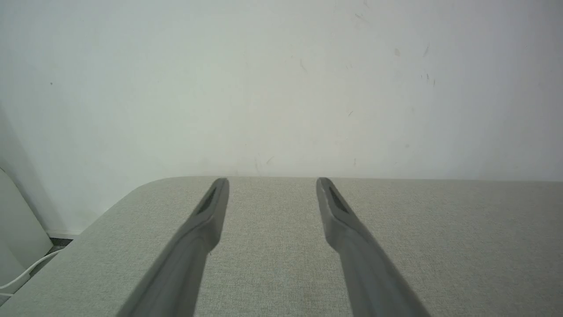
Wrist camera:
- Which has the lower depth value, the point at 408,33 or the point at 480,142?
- The point at 408,33 is nearer.
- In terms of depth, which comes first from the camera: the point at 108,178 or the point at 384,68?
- The point at 384,68 is nearer the lens.
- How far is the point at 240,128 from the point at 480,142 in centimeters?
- roughly 61 cm
